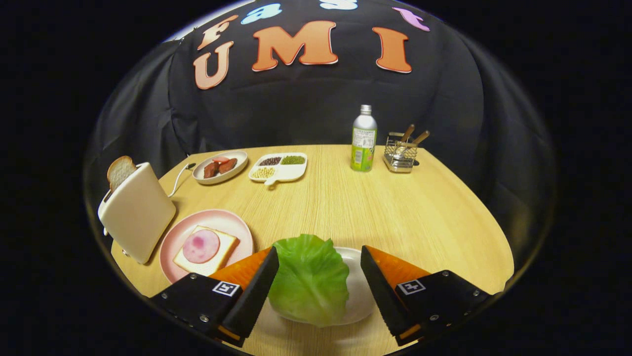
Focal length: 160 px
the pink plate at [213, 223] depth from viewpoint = 0.261 meters
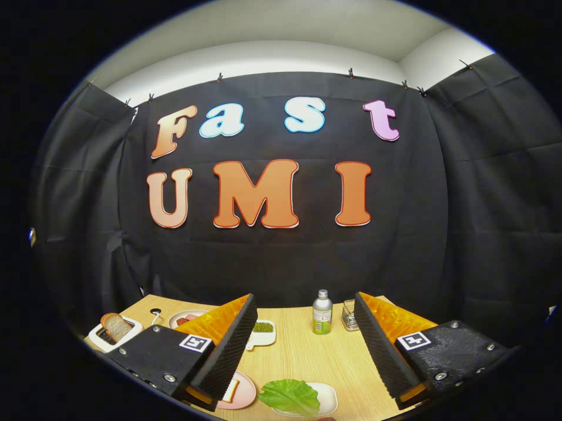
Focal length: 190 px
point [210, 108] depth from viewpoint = 0.803 meters
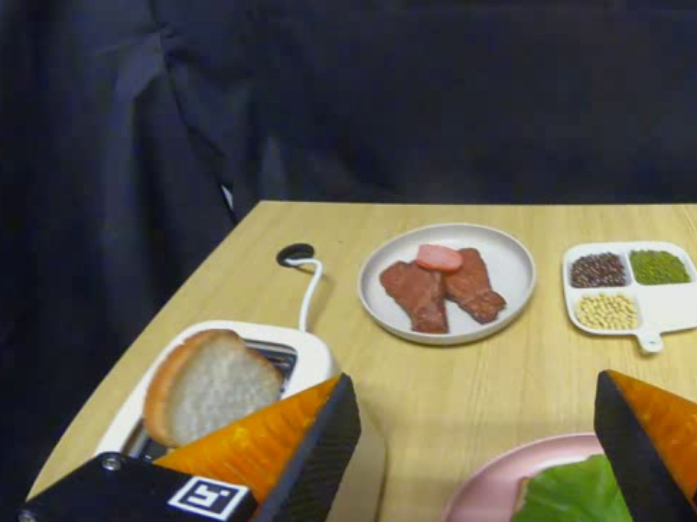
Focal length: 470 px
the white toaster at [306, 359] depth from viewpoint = 0.265 meters
